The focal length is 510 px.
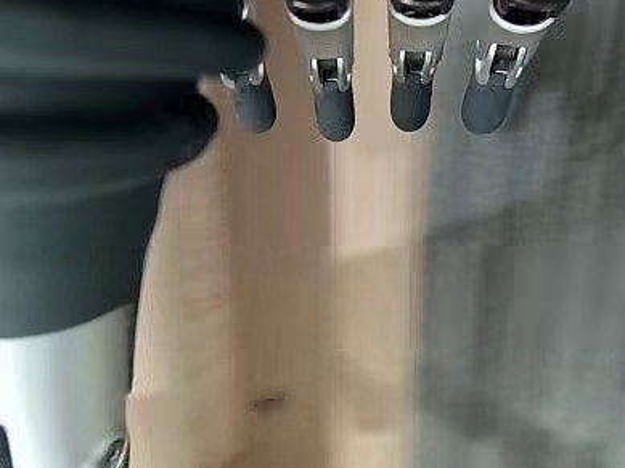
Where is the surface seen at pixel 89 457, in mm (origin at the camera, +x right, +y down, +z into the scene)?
(-27, 27, 61)

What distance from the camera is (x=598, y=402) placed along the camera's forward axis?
0.67 meters

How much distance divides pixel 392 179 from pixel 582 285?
271mm

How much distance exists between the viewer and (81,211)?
0.05 meters

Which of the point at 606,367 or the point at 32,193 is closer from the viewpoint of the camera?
the point at 32,193

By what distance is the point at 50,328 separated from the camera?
50 mm

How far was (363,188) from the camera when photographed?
70.5 cm

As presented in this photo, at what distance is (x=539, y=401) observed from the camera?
71.6cm

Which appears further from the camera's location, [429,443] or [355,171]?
[429,443]

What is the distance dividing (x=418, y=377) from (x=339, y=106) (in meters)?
0.73

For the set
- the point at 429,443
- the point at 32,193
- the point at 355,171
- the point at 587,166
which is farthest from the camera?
the point at 429,443

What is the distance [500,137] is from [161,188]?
649mm

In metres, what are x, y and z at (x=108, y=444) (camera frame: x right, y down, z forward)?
(-0.026, 0.027, 0.064)

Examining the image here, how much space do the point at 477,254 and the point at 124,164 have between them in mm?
708

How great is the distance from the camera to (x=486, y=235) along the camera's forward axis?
2.280ft

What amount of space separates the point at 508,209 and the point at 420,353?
0.28 m

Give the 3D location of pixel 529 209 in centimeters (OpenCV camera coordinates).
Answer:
(27.5, -3.0, 65.0)

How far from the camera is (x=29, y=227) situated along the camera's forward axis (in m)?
0.04

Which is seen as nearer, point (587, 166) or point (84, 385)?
point (84, 385)

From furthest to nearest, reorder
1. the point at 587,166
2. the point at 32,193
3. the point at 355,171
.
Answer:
the point at 355,171, the point at 587,166, the point at 32,193

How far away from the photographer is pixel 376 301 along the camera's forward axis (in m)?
0.75

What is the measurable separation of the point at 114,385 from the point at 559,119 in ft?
2.11

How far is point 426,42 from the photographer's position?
14.4cm
